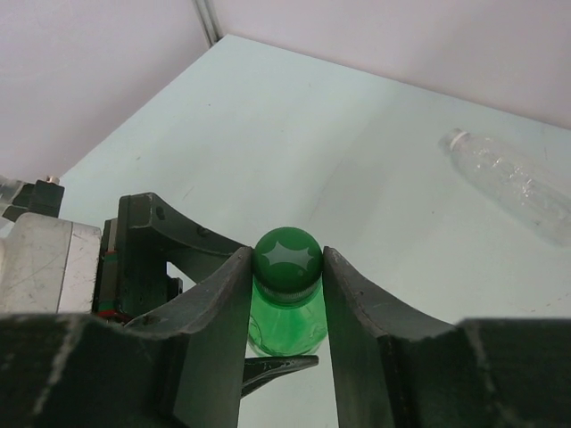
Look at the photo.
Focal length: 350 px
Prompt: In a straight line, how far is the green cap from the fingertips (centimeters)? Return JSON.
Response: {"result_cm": 0.8}

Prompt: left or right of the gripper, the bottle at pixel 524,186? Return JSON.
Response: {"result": "right"}

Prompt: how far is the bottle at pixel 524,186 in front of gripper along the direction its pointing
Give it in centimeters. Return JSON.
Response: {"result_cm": 21.7}

